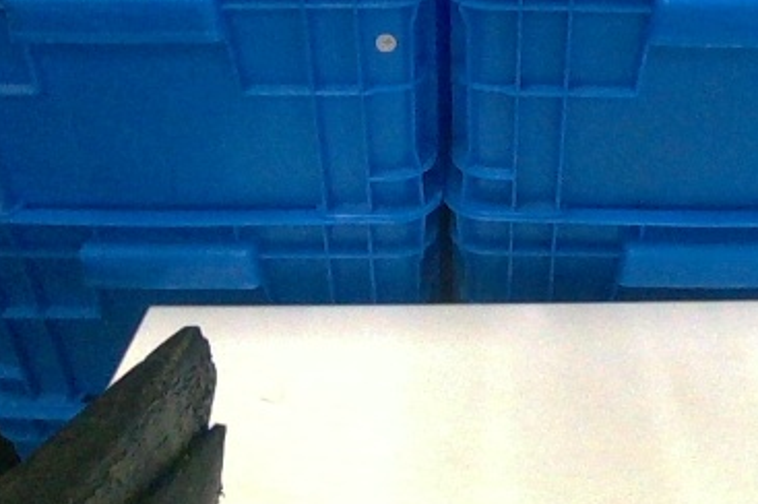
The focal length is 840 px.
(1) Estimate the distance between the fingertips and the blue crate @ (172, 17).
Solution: Approximately 35.7 cm.
